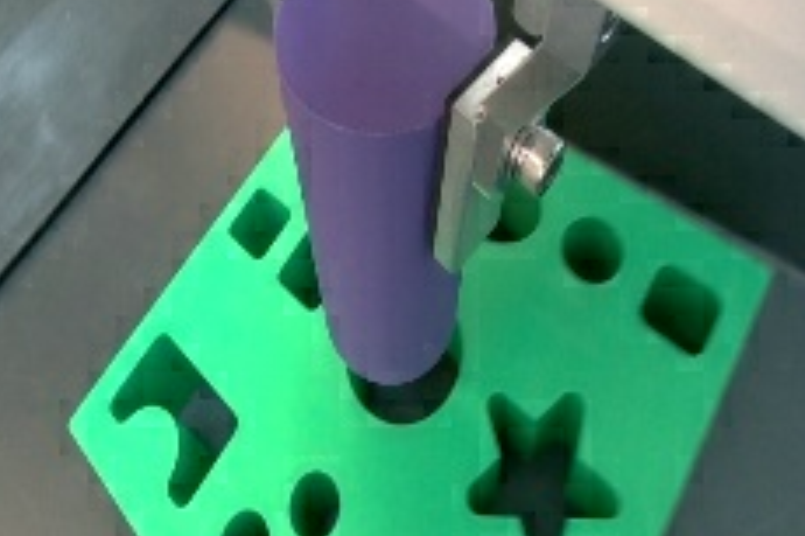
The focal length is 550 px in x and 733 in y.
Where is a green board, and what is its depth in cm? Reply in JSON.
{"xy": [603, 331], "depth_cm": 23.1}
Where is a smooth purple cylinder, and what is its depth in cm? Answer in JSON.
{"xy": [376, 40], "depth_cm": 12.0}
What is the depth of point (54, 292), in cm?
36.8
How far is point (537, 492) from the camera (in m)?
0.257
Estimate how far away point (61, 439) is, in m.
0.324
